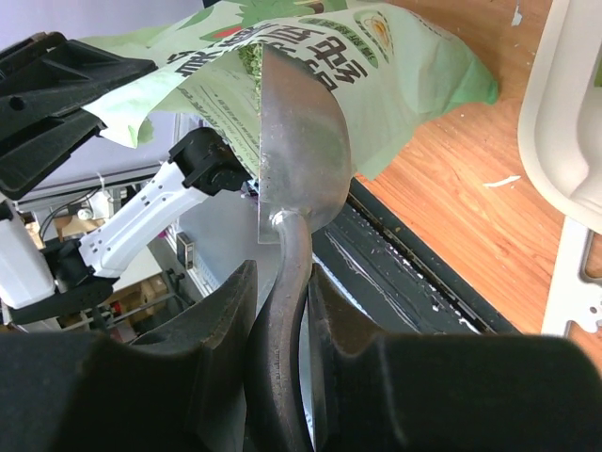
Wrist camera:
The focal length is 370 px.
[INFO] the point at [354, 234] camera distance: 50.9 centimetres
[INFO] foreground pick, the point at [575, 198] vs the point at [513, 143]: the point at [575, 198]
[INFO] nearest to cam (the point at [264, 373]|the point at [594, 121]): the point at [264, 373]
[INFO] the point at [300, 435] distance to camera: 8.8 centimetres
